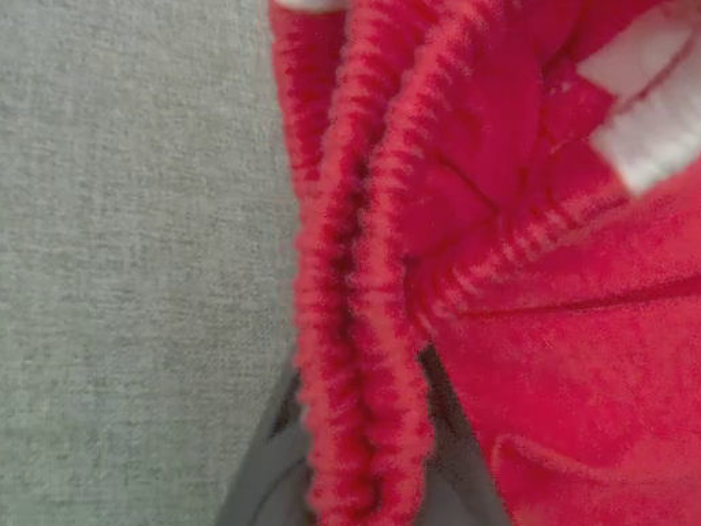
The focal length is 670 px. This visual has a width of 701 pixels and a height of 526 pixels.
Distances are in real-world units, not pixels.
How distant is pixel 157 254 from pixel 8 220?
2.8 centimetres

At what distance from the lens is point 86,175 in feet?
0.467

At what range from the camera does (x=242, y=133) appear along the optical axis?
0.163m

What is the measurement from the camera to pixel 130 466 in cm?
12.5

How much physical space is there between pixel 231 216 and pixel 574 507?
0.097 metres

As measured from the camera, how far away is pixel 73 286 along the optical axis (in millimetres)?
132

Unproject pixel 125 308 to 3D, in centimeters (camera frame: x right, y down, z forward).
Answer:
(-4.5, 0.9, 13.5)

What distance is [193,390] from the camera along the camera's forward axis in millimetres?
135

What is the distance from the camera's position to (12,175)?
0.445 feet

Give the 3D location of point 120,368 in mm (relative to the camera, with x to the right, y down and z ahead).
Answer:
(-44, 20, 130)

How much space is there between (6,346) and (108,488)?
0.032 metres

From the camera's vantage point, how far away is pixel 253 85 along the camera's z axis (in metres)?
0.171

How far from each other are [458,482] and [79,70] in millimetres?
127

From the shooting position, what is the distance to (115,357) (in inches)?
5.15

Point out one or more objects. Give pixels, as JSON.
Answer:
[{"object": "ribbed waistband", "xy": [350, 373]}]
